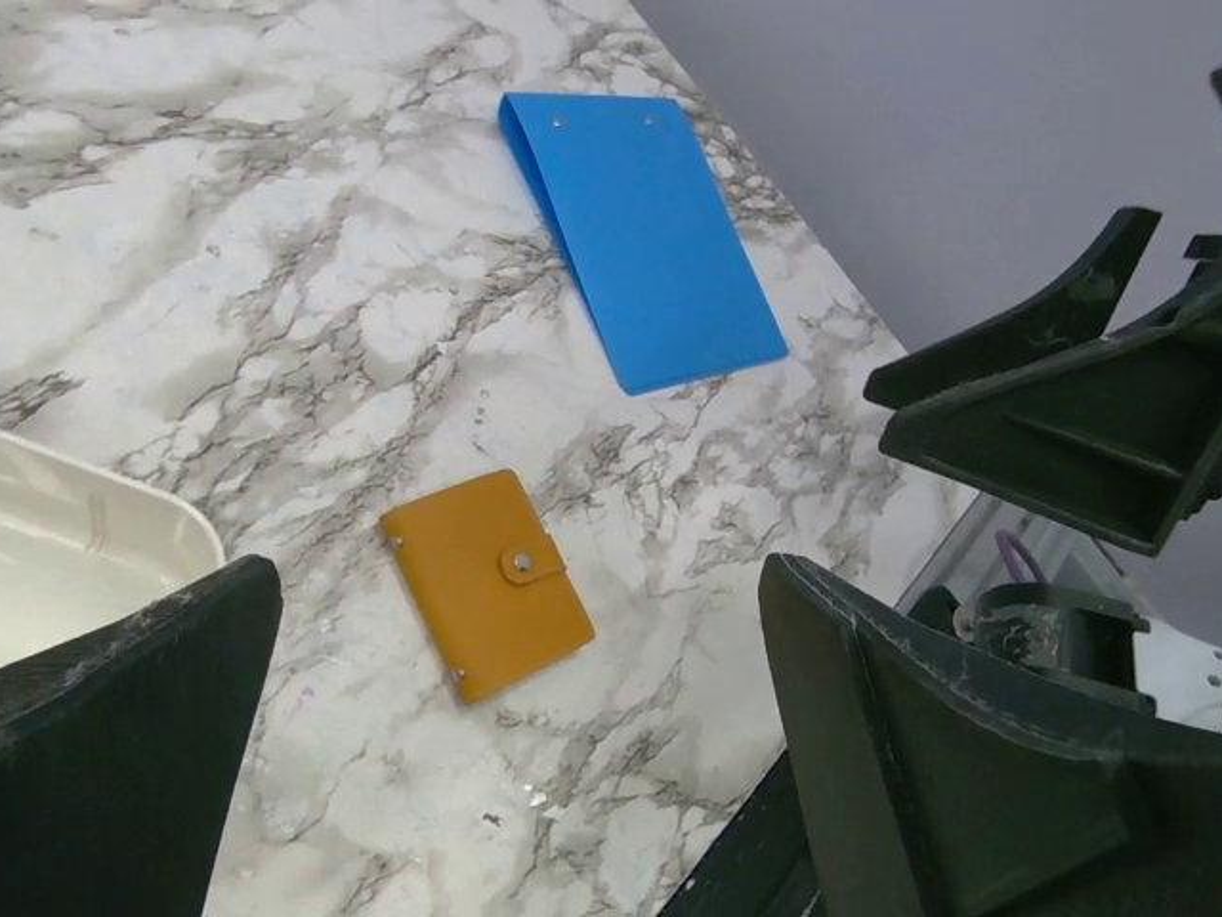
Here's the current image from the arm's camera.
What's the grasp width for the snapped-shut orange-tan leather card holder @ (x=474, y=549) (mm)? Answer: ~81 millimeters
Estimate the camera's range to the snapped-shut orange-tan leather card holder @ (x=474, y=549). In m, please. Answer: ~0.43 meters
